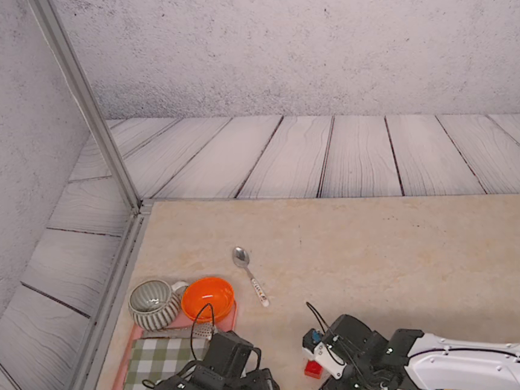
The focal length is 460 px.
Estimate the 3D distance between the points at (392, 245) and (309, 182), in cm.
28.6
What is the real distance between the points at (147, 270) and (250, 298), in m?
0.273
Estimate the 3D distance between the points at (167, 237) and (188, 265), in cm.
11.0
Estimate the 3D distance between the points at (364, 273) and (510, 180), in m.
0.497
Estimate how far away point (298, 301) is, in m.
1.032
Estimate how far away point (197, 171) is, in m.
1.201
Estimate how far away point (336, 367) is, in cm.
77.4
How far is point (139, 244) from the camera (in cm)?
115.6
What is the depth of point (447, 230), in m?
1.171
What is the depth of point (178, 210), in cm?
123.5
